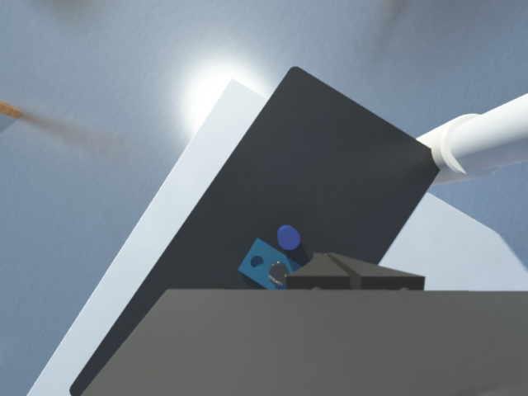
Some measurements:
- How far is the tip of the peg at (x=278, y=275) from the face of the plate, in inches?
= 0.9
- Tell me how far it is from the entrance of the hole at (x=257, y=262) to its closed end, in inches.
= 0.3
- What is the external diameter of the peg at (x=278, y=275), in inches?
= 1.0
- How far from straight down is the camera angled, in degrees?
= 5
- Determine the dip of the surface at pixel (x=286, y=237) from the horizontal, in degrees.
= 0
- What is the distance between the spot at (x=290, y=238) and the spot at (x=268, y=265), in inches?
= 2.6
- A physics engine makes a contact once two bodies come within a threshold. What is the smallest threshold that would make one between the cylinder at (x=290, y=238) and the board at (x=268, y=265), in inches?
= 0.5
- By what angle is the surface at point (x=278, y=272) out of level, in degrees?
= 0
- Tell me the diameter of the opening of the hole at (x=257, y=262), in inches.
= 0.7
